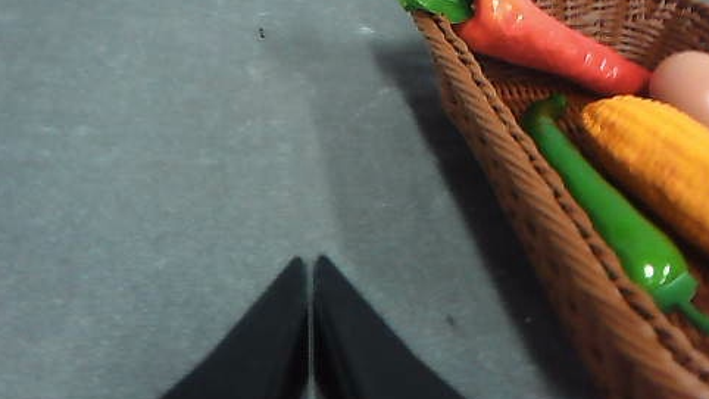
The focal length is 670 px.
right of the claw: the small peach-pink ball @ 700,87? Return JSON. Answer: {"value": true}
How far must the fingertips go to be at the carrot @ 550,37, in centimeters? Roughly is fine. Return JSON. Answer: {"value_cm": 30}
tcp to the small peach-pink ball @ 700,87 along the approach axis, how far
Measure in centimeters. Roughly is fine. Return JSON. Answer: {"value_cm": 23}
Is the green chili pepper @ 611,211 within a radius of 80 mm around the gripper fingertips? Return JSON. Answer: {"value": false}
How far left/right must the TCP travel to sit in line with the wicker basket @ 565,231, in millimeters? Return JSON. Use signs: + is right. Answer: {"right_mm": 85}
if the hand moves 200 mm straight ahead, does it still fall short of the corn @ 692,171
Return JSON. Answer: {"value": false}
